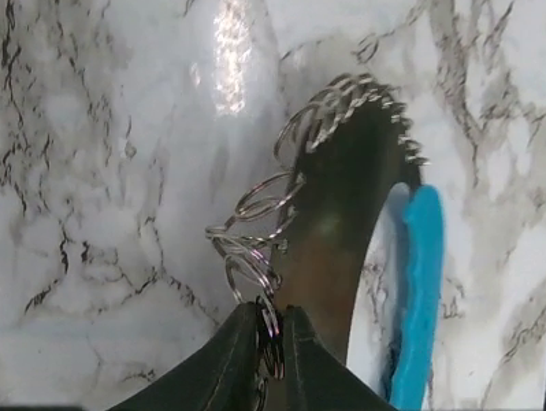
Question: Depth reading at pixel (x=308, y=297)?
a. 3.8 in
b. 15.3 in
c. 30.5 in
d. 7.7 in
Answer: d

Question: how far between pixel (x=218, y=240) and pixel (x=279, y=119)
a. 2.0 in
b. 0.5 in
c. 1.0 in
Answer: a

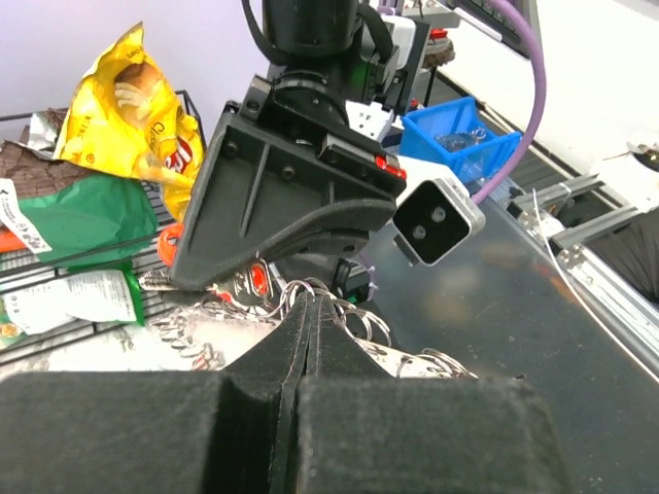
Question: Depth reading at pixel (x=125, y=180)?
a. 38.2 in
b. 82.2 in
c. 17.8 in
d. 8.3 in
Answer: c

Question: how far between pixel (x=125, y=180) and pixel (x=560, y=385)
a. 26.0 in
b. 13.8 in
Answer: a

